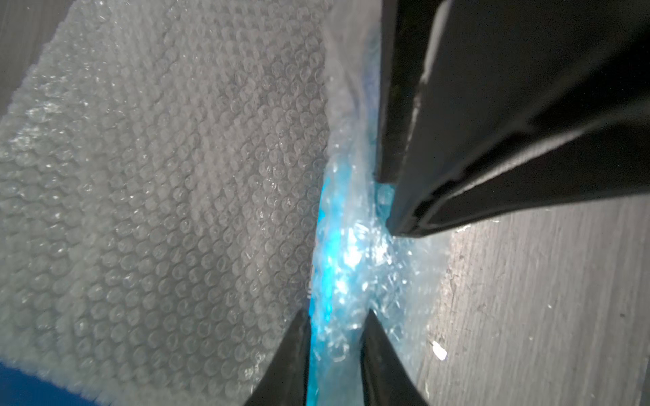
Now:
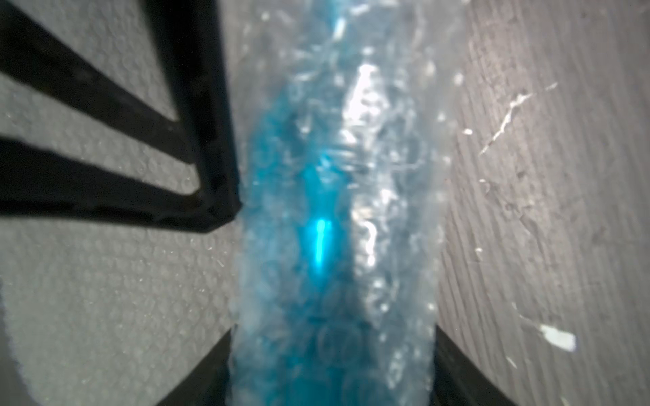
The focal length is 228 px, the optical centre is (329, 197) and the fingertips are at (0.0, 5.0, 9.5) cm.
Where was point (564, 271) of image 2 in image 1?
[457, 317]
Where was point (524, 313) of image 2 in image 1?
[429, 331]
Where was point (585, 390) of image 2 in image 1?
[438, 383]
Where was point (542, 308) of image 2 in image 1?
[438, 332]
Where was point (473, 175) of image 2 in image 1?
[439, 245]
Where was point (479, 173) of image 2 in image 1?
[443, 245]
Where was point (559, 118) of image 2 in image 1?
[491, 239]
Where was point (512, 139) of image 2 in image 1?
[466, 236]
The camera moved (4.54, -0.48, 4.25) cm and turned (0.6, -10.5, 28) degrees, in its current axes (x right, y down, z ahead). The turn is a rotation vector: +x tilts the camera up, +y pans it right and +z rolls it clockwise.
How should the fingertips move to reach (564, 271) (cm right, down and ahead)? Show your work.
In image 1: (457, 317)
Lens distortion: small, but non-square pixels can throw off triangulation
Depth by eye ≈ 8.2 cm
Right of the camera ≈ 8.5 cm
Down from the camera ≈ 2.5 cm
Offset = (right, down, depth) - fingertips = (8.5, 2.5, 8.2) - (0.0, 5.0, 9.5) = (8.5, -2.5, -1.3) cm
Between the fingers? no
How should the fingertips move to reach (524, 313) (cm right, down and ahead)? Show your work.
In image 1: (429, 331)
Lens distortion: small, but non-square pixels can throw off triangulation
Depth by eye ≈ 8.6 cm
Right of the camera ≈ 7.4 cm
Down from the camera ≈ 4.2 cm
Offset = (right, down, depth) - fingertips = (7.4, 4.2, 8.6) - (0.0, 5.0, 9.5) = (7.4, -0.8, -0.9) cm
Between the fingers? no
